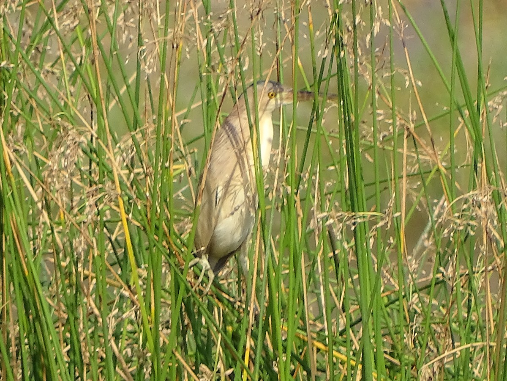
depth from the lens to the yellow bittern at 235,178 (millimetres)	990
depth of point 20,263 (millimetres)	773
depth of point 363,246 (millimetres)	733
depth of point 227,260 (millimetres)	1122
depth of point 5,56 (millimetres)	791
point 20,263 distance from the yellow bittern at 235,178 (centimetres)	27.3
